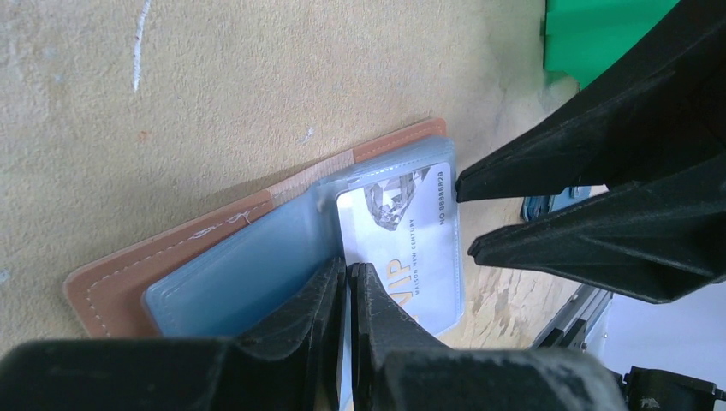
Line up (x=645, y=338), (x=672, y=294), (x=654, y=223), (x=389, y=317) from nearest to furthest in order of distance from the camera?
(x=389, y=317)
(x=654, y=223)
(x=672, y=294)
(x=645, y=338)

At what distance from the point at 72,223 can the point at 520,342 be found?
0.369 meters

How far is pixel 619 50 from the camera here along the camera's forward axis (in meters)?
0.234

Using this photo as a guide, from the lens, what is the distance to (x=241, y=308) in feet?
0.386

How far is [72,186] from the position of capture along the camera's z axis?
0.088 metres

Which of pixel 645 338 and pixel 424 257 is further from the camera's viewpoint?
pixel 645 338

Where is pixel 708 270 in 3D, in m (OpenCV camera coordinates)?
(0.119, 0.022, 0.128)

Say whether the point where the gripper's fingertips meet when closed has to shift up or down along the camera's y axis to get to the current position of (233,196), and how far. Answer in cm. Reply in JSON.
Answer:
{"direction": "up", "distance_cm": 2.8}

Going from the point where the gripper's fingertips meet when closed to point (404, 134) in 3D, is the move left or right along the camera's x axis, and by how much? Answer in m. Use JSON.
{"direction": "right", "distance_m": 0.024}

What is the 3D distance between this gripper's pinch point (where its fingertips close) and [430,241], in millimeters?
40

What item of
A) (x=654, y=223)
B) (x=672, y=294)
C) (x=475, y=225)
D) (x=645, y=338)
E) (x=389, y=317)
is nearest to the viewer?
(x=389, y=317)

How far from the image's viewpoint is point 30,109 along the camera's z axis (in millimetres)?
81

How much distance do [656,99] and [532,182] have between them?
0.053 metres

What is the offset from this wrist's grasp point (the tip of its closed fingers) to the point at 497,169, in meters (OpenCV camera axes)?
(0.063, -0.041, 0.008)

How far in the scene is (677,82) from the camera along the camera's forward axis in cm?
12.9

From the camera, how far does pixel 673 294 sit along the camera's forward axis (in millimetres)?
142

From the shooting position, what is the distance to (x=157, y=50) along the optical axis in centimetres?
9.6

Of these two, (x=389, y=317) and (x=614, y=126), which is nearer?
(x=389, y=317)

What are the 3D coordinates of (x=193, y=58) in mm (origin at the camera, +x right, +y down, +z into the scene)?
(-49, -42, 102)

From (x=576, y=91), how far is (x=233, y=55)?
0.332 m

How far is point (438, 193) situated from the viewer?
0.158m

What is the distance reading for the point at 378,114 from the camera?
159 millimetres

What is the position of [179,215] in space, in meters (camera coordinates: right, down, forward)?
(-0.056, 0.002, 0.108)

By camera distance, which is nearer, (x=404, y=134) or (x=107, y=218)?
(x=107, y=218)

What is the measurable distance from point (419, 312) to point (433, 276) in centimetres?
1.9

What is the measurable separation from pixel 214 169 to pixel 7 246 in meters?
0.050

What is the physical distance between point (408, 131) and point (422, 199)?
36mm
